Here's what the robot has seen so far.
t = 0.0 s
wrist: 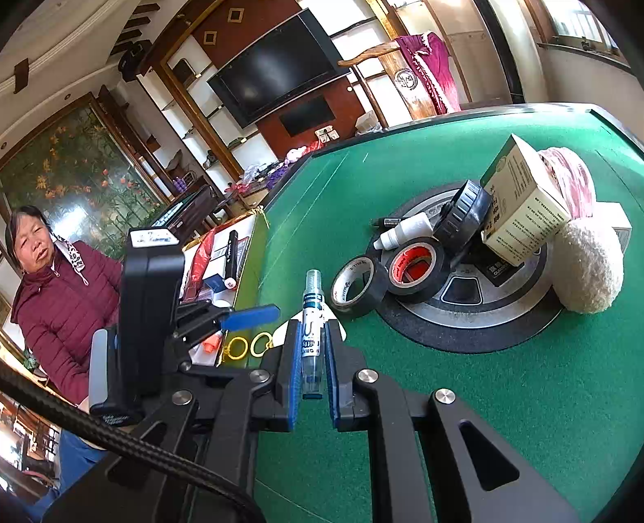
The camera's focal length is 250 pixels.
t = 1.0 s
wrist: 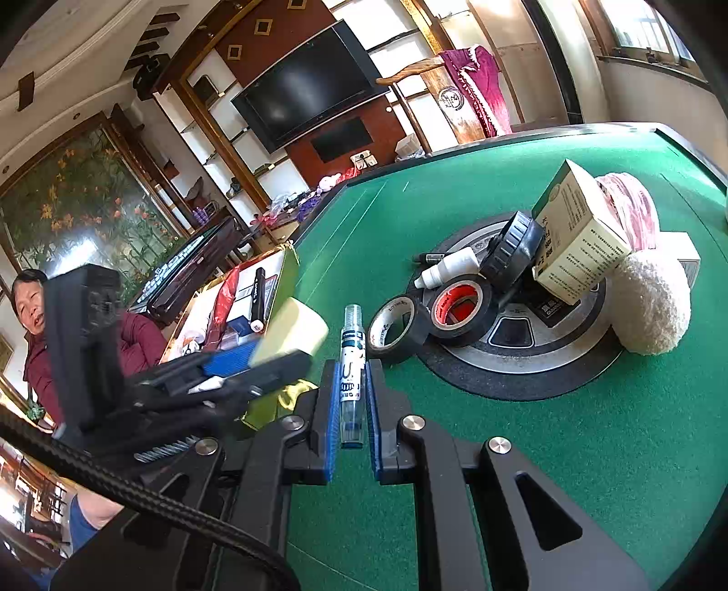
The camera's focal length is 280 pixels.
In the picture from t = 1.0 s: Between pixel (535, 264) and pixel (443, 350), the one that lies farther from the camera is pixel (443, 350).
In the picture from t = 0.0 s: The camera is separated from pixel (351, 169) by 477 millimetres.
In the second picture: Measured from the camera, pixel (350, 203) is 570 millimetres away.
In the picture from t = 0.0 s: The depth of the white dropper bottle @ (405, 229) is 239 millimetres.
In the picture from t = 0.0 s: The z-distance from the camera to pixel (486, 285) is 176 millimetres.
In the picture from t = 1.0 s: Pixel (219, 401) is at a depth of 119 millimetres.
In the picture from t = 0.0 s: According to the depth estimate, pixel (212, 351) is 269 millimetres from the camera.
